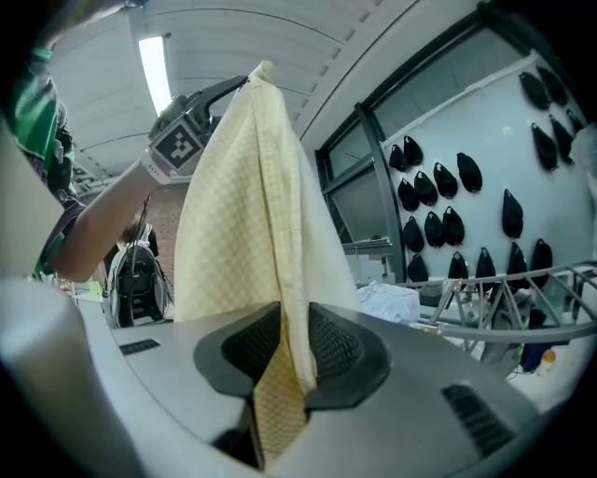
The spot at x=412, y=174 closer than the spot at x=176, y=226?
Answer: Yes.
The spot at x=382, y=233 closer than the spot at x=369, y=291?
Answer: No.
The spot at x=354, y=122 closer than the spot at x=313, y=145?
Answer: Yes.
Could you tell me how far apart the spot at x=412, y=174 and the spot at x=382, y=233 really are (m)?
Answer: Roughly 0.70m.
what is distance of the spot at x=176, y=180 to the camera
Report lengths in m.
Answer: Roughly 2.04m.
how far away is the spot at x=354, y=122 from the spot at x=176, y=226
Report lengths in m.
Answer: Roughly 3.10m.
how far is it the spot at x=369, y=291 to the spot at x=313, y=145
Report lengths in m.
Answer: Roughly 2.05m.
